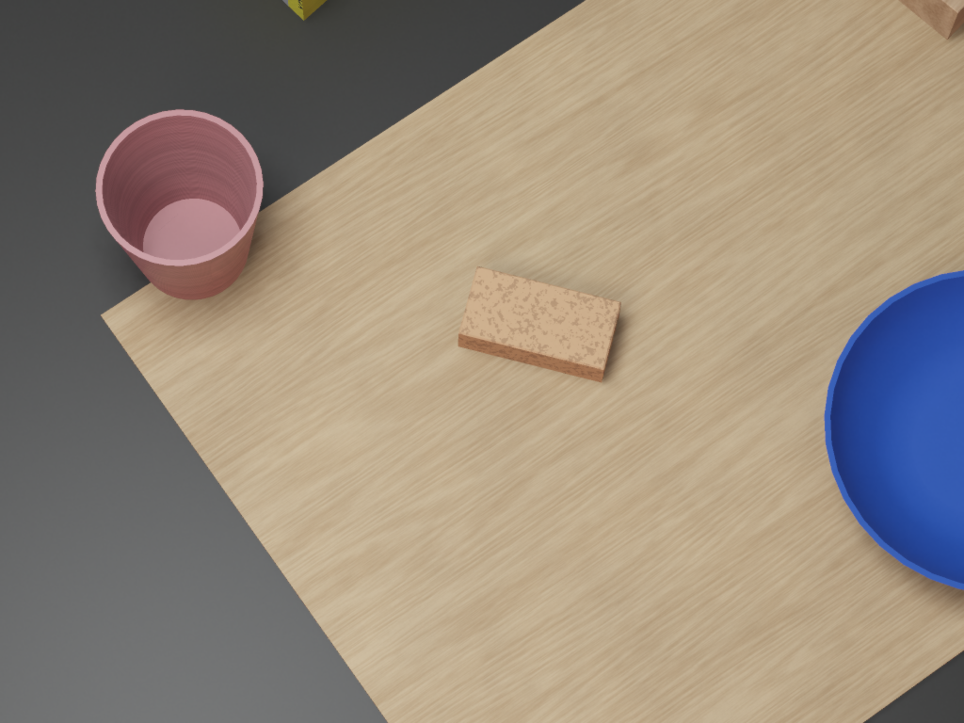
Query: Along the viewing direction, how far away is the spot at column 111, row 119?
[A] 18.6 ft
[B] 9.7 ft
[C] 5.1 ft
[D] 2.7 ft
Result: C
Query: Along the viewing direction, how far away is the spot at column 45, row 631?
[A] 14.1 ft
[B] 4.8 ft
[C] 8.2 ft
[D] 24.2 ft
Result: B
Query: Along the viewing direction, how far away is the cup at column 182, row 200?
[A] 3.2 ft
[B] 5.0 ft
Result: B
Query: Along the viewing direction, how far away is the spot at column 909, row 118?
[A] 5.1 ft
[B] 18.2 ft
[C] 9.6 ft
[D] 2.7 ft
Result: A
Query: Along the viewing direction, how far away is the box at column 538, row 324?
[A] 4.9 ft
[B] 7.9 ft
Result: A
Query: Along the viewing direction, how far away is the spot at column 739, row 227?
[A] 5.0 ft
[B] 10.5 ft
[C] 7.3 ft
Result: A
